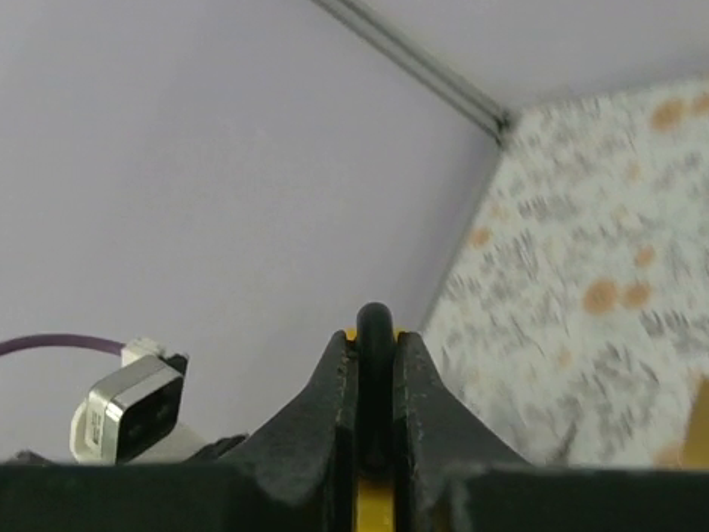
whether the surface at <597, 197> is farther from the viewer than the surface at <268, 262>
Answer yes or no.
no
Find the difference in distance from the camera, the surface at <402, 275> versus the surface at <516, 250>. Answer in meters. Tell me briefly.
by 0.156 metres
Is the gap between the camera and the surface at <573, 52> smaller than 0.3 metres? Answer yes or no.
no
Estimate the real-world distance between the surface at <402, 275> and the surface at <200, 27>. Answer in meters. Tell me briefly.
About 0.404 metres apart.
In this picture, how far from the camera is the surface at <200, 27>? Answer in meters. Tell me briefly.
The camera is 0.759 metres from the surface at <200, 27>.
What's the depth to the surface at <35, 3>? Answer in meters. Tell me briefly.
About 0.686 metres from the camera.
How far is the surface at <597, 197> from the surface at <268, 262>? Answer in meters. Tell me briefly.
Looks like 0.394 metres.
